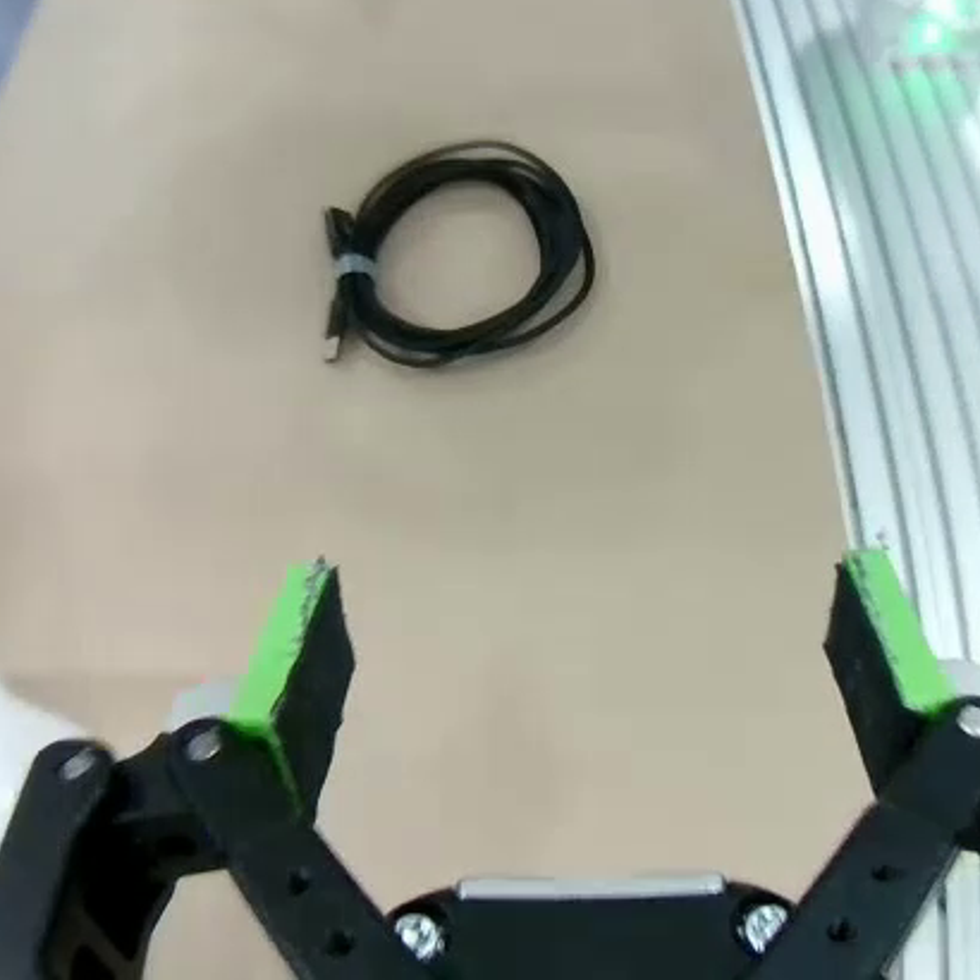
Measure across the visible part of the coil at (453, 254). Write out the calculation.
Real size ≈ 14.3 cm
Endpoints: (331, 254), (591, 254)
Apparent size = 591 − 331 = 260 px
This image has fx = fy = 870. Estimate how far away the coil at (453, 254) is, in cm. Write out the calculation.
Depth = focal length × real size / apparent size = 870 × 14.3 / 260 = 47.9 cm
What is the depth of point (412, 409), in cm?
43.4
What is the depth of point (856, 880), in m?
0.074
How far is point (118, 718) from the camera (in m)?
0.382
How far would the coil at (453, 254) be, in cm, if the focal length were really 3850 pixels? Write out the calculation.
Depth = focal length × real size / apparent size = 3850 × 14.3 / 260 = 211.8 cm
